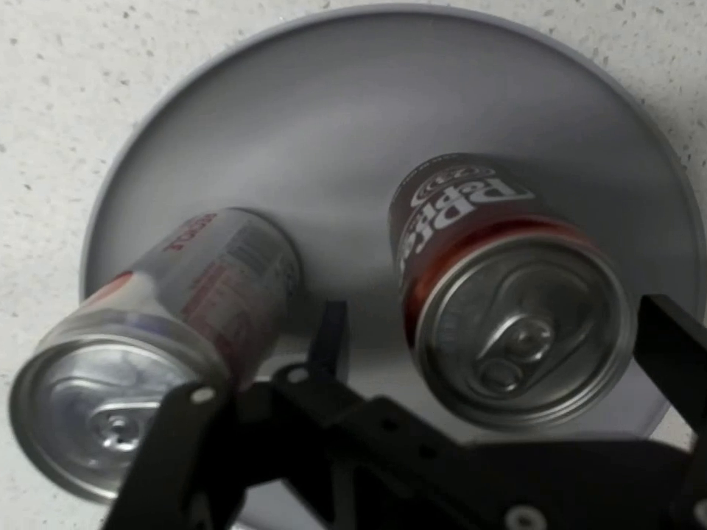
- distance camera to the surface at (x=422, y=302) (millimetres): 128
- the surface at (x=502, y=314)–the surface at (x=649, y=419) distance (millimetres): 176
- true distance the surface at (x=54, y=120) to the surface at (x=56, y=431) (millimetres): 131
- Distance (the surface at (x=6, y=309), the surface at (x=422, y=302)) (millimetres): 208
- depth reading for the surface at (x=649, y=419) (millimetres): 250
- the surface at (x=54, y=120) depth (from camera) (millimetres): 216
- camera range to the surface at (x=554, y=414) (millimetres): 136
